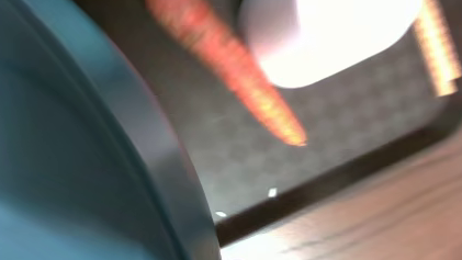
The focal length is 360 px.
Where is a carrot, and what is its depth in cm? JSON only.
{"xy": [180, 8], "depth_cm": 19.5}
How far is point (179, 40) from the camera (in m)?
0.207
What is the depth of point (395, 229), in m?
0.266
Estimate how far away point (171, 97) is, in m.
0.227
